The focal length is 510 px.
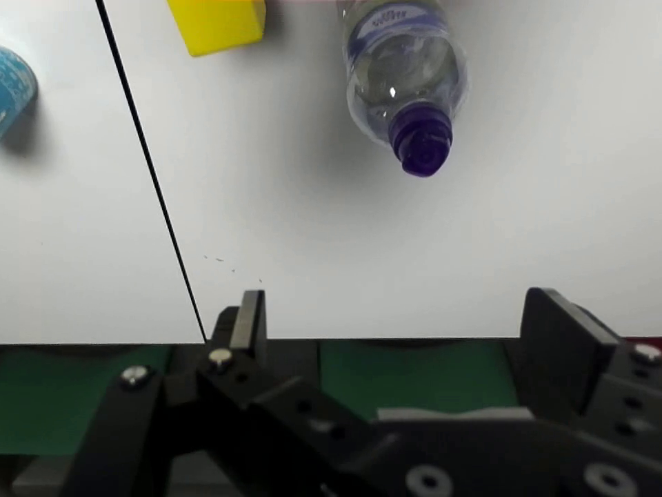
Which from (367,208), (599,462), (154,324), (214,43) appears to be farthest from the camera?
(154,324)

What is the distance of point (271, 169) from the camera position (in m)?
0.572

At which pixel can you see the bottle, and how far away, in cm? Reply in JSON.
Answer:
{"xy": [406, 69], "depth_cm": 26.7}

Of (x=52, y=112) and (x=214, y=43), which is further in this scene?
(x=52, y=112)

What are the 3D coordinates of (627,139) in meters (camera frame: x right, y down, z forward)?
(0.319, -0.117, 0.562)

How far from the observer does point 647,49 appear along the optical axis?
48.7 cm

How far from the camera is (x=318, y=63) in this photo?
48.2cm

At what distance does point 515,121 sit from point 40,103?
1.597 ft

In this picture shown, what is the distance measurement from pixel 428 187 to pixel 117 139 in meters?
0.352

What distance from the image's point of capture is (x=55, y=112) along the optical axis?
0.506 meters

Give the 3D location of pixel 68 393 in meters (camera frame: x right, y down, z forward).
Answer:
(-0.609, 0.335, 1.146)

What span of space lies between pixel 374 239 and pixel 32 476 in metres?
1.172

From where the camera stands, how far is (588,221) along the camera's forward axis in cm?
65.1

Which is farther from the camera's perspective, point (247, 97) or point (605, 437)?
point (247, 97)

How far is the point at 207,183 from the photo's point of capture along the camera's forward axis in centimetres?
58.4

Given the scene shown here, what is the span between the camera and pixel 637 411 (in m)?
0.093

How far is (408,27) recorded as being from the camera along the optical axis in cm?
27.1

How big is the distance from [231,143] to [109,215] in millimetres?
194
